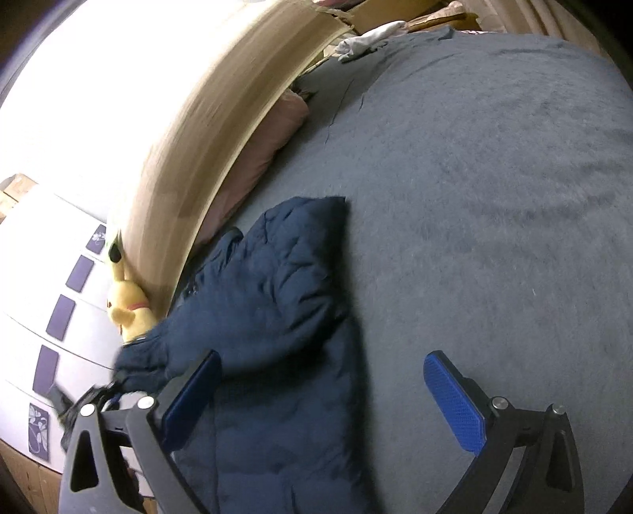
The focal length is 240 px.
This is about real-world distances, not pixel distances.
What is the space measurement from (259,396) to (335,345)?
90 mm

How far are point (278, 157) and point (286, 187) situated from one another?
0.588 feet

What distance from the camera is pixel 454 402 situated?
0.075 m

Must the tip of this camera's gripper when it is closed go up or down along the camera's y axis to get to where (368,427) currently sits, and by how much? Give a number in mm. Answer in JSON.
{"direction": "down", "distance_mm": 66}

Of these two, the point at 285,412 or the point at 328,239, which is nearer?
the point at 285,412

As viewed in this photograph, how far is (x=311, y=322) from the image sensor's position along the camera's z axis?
180 millimetres

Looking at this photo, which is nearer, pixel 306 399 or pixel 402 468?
pixel 402 468

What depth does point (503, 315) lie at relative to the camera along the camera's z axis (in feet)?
0.367

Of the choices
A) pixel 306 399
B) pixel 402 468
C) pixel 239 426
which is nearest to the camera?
pixel 402 468

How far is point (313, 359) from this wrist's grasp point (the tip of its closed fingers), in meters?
0.058

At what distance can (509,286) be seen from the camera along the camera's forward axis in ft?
0.373

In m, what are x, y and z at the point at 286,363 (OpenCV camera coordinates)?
(-0.027, 0.067, 0.186)

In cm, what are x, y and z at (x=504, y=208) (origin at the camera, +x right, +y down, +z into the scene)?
(12.9, -4.9, 12.8)

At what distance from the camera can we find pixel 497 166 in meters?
0.139

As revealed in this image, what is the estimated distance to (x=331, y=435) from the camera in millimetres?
135

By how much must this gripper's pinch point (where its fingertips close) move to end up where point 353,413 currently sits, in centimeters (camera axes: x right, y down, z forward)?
(2.1, 5.3, 1.4)

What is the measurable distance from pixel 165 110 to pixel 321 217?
644 mm

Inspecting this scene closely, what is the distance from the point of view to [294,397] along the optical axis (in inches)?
6.83

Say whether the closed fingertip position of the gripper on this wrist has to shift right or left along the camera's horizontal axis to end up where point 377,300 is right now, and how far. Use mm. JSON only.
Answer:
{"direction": "right", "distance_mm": 43}

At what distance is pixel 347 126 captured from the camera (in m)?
0.344

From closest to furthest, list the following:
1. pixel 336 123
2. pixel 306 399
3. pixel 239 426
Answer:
1. pixel 306 399
2. pixel 239 426
3. pixel 336 123

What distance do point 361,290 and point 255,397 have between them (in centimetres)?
13.6

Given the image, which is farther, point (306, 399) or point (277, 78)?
point (277, 78)

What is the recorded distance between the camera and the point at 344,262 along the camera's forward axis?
0.749 ft

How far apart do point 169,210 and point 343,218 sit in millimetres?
562

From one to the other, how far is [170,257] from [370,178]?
2.267 ft

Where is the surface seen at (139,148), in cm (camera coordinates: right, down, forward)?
(-58.2, -42.4, 53.5)
